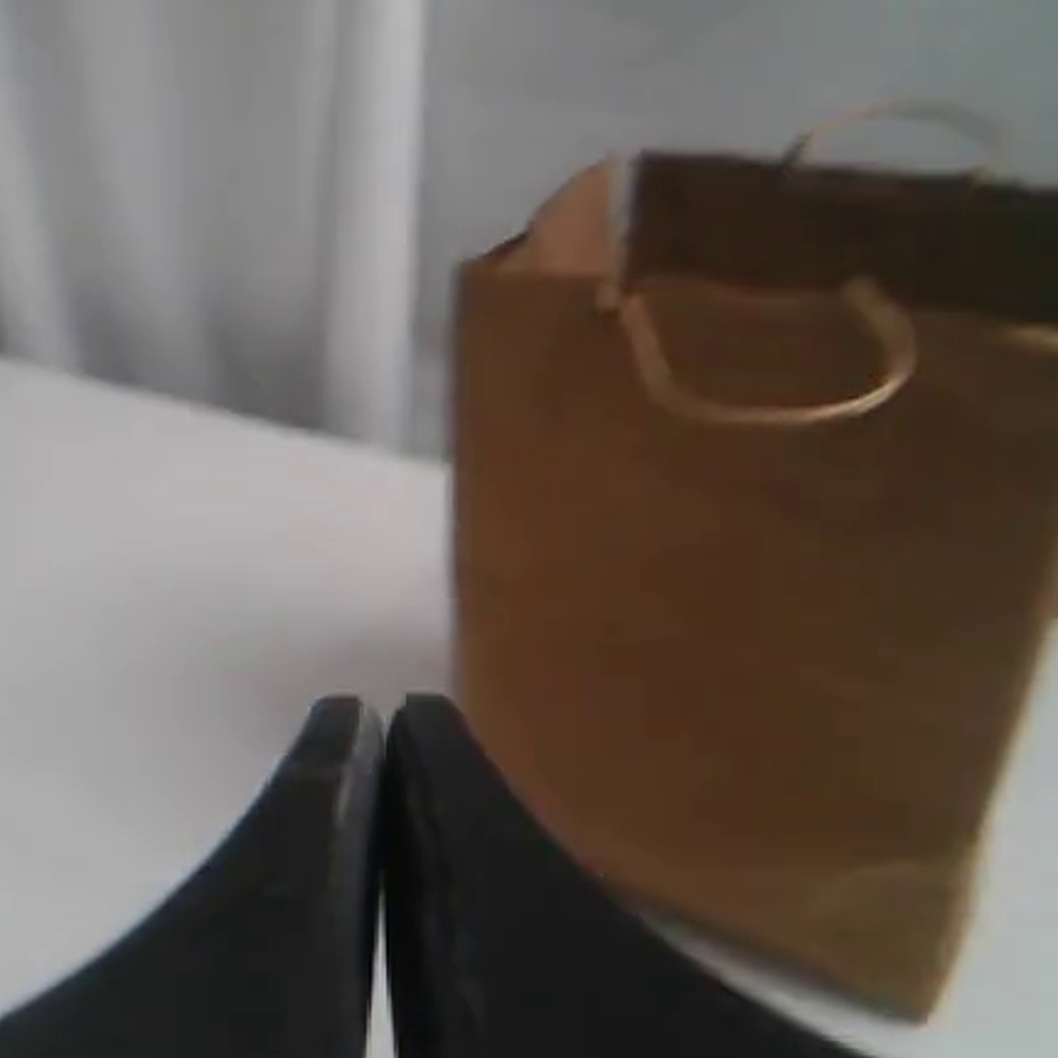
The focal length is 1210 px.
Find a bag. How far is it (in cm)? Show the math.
Pixel: (786, 446)
Endpoints: (455, 417), (1052, 617)
Span in the image = √((1052 - 455)² + (617 - 417)²) = 630 px
Physical span ≈ 19.7 cm
Depth = focal length · physical span / span in the image = 1210 · 19.7 / 630 = 37.8 cm
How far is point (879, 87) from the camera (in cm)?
68.3
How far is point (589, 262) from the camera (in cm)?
48.8
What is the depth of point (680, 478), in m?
0.398
